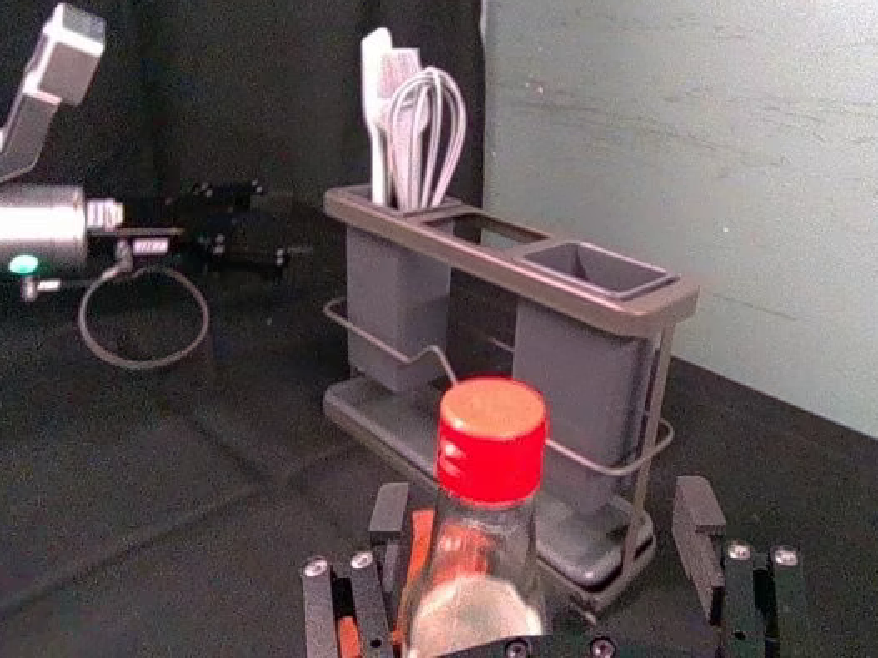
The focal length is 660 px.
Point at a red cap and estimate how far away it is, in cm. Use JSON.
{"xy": [493, 417], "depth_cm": 17.5}
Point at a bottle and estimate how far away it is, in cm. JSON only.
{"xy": [475, 595], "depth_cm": 17.4}
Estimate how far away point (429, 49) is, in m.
1.004
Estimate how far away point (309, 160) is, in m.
0.995
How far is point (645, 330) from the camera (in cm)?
27.5
